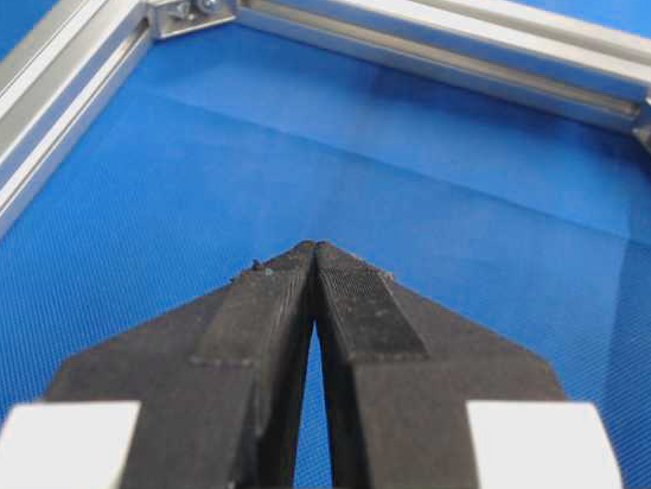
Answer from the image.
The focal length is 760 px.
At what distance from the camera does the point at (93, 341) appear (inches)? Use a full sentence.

Looking through the camera, the point at (93, 341) is about 9.1 in away.

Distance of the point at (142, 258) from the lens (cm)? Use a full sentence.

The range from the camera to the point at (142, 258) is 25.0 cm.

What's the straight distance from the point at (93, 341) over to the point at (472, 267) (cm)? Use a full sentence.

Between the point at (93, 341) and the point at (472, 267), the distance is 12.7 cm.

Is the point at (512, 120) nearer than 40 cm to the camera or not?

yes

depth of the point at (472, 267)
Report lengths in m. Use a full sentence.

The point at (472, 267) has a depth from the camera of 0.260 m.

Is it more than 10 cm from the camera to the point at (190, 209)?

yes

